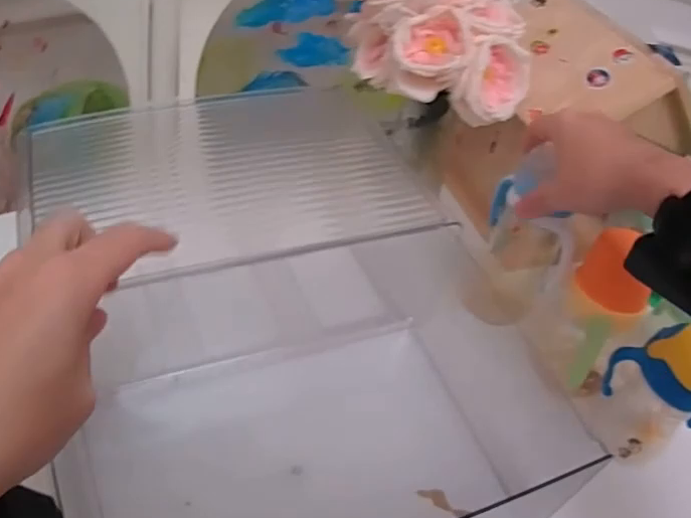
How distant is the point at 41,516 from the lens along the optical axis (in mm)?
242

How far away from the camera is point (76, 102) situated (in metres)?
0.69

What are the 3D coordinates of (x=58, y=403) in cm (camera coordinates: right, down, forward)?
(-11.3, 5.2, 21.8)

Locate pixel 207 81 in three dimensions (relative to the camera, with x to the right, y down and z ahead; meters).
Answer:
(-0.182, -0.235, 0.774)

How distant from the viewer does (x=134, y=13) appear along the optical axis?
2.151ft

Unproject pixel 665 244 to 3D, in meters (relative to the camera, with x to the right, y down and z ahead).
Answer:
(0.198, -0.014, 0.348)

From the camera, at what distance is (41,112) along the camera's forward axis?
2.214 ft

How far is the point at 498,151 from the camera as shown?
655mm

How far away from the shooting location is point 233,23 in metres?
0.75

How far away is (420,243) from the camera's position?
0.65 metres

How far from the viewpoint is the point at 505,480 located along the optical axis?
449mm

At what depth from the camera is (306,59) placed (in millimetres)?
849
